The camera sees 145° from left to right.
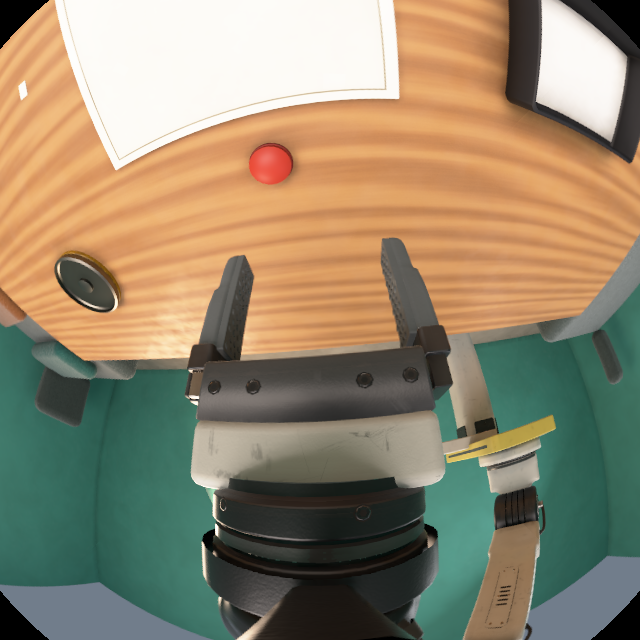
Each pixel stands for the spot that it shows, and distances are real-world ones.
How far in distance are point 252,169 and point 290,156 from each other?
0.041 metres

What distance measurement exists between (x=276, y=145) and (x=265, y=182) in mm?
42

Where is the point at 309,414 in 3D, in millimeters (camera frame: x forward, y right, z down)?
(63, -3, 25)

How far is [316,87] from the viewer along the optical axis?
0.161m

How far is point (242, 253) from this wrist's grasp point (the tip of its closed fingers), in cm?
23.4

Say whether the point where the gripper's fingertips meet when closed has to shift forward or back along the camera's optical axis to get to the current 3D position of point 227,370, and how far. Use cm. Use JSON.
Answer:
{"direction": "back", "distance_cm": 5.3}

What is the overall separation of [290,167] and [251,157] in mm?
41

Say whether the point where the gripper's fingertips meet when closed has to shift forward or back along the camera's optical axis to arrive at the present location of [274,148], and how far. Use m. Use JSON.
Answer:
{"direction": "forward", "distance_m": 0.078}

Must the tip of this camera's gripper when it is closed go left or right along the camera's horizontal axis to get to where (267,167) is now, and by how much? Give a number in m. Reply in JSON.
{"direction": "left", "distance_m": 0.049}

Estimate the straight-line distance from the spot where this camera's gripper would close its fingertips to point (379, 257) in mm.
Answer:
240

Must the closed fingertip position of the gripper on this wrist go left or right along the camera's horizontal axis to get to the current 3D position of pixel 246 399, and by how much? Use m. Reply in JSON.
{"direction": "left", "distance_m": 0.018}

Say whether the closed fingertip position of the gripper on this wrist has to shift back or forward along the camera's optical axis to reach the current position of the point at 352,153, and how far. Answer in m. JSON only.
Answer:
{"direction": "forward", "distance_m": 0.094}

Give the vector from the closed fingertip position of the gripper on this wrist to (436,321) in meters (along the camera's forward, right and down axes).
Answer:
(-0.041, 0.046, 0.033)

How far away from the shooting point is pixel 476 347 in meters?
2.151

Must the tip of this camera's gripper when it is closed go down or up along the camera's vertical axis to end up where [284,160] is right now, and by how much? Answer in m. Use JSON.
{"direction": "up", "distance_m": 0.125}

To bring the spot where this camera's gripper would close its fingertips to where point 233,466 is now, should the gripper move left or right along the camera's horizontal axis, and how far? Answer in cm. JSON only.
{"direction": "left", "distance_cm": 1.9}

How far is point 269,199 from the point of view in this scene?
0.866 feet

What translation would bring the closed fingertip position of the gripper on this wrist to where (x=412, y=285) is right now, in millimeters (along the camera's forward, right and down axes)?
(-31, 40, 19)

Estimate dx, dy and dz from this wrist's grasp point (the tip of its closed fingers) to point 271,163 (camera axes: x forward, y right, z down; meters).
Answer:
(0.086, -0.044, -0.121)

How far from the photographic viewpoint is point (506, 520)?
0.266m
